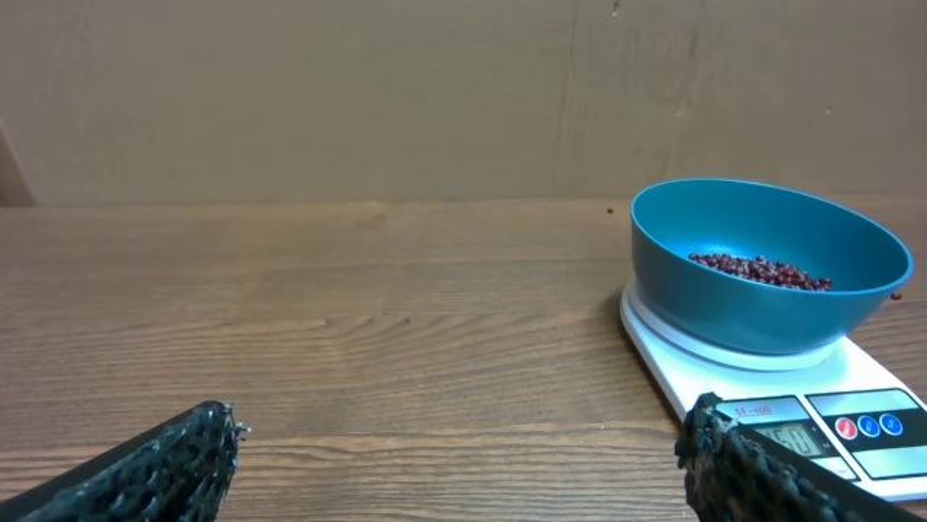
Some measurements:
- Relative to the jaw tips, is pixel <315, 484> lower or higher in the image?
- Lower.
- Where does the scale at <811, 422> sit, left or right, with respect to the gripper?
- Right.
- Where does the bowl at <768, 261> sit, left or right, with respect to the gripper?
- Right.
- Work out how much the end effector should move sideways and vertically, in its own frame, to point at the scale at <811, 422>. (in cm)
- 20.9 cm right / 13.8 cm down.
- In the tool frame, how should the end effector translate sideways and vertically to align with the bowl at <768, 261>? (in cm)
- 24.4 cm right / 9.3 cm down.
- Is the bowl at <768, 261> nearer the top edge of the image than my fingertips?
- Yes.
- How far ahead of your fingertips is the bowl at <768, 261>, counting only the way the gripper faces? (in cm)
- Roughly 26.9 cm.
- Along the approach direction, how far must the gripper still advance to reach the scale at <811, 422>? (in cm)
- Roughly 13.9 cm.
